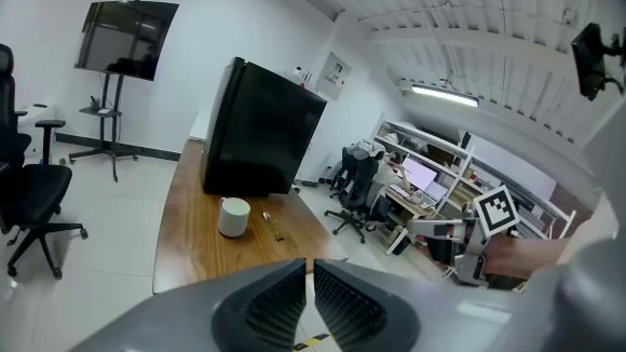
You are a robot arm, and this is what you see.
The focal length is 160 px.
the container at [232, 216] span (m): 0.117
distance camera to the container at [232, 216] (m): 0.412
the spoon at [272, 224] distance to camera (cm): 57.9
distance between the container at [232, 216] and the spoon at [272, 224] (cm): 19.3
